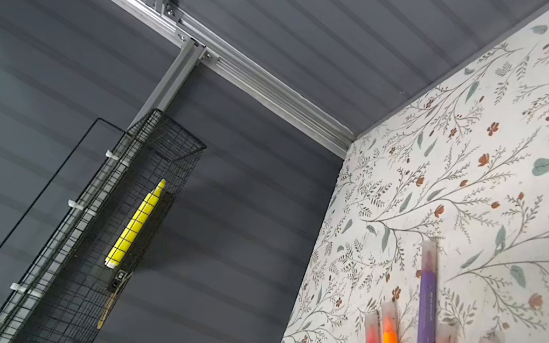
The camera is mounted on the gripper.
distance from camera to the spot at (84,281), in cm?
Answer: I'd say 60.9 centimeters.
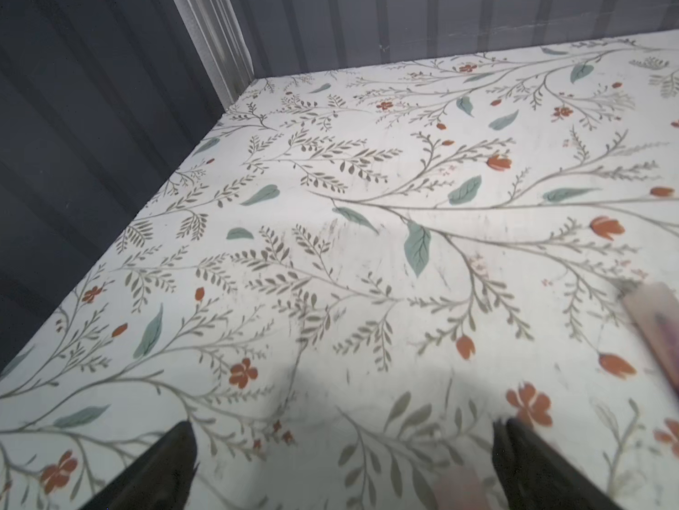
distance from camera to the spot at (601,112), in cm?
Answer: I'd say 21.7 centimeters.
